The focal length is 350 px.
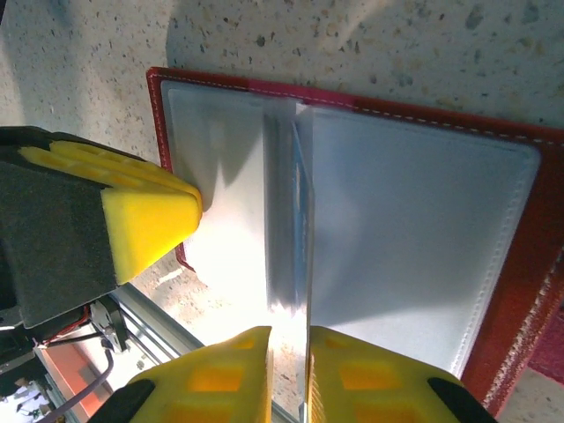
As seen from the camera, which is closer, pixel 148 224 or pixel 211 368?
pixel 211 368

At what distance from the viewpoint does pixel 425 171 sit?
0.085m

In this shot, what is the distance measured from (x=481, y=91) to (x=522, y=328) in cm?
5.8

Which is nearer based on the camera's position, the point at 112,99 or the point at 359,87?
the point at 359,87

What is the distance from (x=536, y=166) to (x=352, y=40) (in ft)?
0.175

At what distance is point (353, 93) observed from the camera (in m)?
0.096

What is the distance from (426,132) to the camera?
0.083 m

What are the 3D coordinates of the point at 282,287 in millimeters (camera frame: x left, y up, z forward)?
(0, -29, 139)

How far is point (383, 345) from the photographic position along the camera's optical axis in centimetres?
11.4

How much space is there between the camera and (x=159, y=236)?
0.418ft

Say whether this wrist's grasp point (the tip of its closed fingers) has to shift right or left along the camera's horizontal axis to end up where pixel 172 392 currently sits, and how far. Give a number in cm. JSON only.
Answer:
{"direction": "left", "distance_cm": 2.1}

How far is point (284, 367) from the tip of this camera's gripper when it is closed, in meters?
0.094

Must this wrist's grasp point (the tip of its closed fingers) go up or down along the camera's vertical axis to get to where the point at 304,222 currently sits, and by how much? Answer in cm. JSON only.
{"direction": "up", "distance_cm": 3.2}

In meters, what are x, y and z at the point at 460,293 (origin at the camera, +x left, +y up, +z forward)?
(-0.046, -0.020, 0.090)

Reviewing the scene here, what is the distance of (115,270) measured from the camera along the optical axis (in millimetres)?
118

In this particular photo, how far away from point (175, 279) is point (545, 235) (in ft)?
0.668

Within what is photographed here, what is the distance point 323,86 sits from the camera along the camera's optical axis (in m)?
0.102

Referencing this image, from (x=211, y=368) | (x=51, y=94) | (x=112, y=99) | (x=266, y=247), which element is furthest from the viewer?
(x=51, y=94)

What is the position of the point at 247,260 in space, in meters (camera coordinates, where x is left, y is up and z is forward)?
(0.016, -0.020, 0.153)

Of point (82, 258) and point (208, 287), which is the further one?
point (208, 287)

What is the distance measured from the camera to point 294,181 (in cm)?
11.4

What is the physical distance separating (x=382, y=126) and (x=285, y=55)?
0.040 m

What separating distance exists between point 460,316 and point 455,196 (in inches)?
1.32

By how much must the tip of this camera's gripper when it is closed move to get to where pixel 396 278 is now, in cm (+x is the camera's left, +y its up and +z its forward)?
(-3.2, 1.6, 0.9)

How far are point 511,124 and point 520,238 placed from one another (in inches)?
1.01

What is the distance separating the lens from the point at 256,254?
147 mm

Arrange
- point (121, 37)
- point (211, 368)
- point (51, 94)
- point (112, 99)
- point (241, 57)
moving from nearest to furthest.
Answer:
point (211, 368)
point (241, 57)
point (121, 37)
point (112, 99)
point (51, 94)
